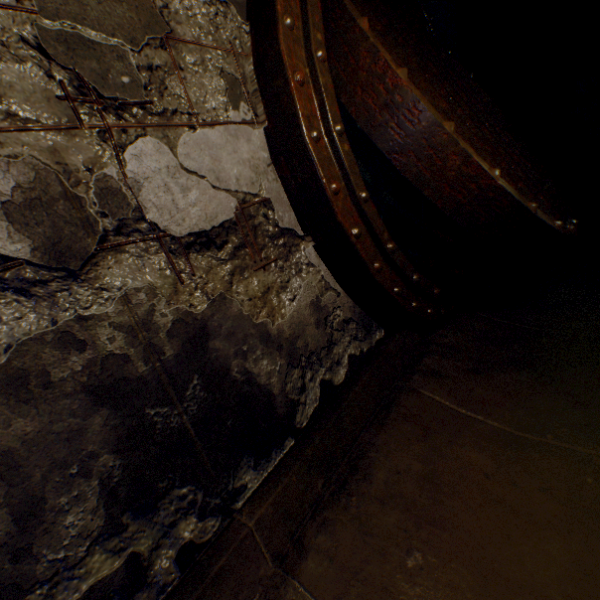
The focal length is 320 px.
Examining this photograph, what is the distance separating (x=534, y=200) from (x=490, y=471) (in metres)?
1.76

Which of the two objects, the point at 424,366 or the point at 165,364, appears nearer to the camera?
the point at 165,364

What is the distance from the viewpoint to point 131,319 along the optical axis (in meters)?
1.07

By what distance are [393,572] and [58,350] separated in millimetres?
1435

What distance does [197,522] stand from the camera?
3.82 feet

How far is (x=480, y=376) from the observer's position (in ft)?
7.12

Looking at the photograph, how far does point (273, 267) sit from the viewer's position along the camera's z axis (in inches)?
62.2

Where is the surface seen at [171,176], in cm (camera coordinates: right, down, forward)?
(-50, -48, 122)

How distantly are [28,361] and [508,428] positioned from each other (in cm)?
220

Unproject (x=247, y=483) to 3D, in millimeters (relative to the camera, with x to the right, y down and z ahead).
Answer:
(-221, 771, 1342)

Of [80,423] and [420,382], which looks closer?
[80,423]

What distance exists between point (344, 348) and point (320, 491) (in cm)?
77

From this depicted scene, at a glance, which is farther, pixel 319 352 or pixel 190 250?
pixel 319 352

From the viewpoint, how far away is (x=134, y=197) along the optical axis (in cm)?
111

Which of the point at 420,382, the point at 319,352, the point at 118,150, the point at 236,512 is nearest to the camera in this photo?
the point at 118,150

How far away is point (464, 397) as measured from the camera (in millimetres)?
2011

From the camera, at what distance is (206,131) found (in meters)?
1.36

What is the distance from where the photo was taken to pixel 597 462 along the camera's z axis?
60.0 inches

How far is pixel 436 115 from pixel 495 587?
6.32 feet

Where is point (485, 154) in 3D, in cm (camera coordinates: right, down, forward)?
(115, -91, 197)

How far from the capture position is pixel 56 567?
0.87 m

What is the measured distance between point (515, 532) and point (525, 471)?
1.10ft

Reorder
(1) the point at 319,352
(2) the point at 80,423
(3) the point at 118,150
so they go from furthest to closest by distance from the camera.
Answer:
(1) the point at 319,352
(3) the point at 118,150
(2) the point at 80,423
